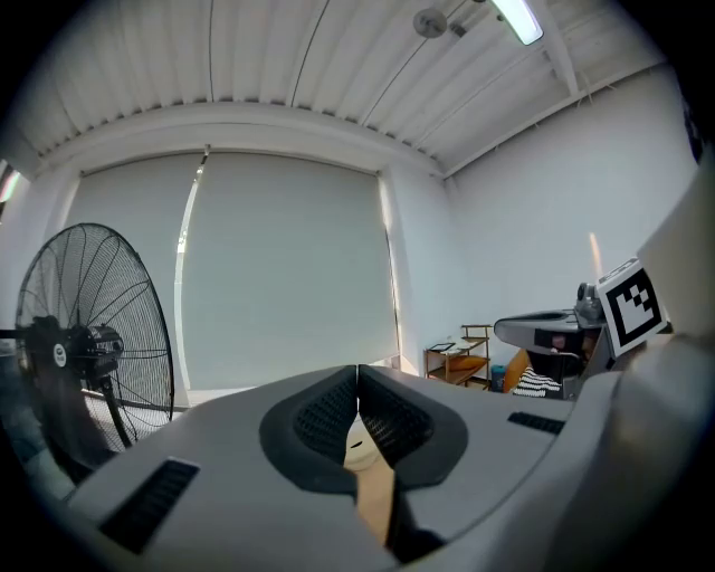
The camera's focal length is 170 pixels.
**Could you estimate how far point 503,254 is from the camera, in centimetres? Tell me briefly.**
The camera is separated from point 503,254 by 166.5 cm.

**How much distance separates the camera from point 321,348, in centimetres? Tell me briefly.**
The camera sees point 321,348 at a depth of 132.0 cm.

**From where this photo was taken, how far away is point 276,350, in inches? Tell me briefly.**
Seen from the camera, point 276,350 lies at a depth of 46.0 in.

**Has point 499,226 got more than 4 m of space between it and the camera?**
no

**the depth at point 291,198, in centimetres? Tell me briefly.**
The depth of point 291,198 is 138.8 cm.

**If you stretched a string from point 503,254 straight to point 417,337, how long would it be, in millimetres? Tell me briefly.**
Between point 503,254 and point 417,337, the distance is 1497 mm.

